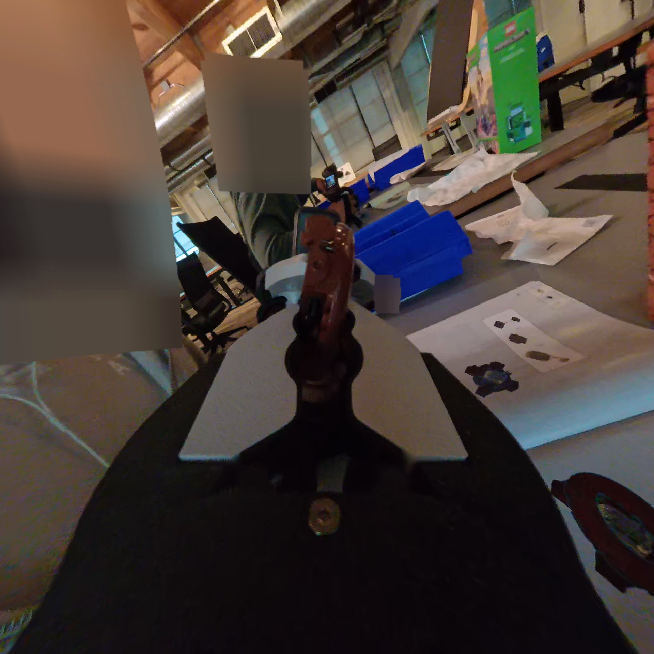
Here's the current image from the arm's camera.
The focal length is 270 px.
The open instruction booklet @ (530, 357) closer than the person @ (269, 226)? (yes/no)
yes
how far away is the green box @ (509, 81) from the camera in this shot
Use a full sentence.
The scene depth at the green box @ (509, 81) is 632 mm.
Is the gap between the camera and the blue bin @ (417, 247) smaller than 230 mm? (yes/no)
no
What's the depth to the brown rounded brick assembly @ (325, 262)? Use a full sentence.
From the viewpoint of this photo, the brown rounded brick assembly @ (325, 262) is 109 mm away.
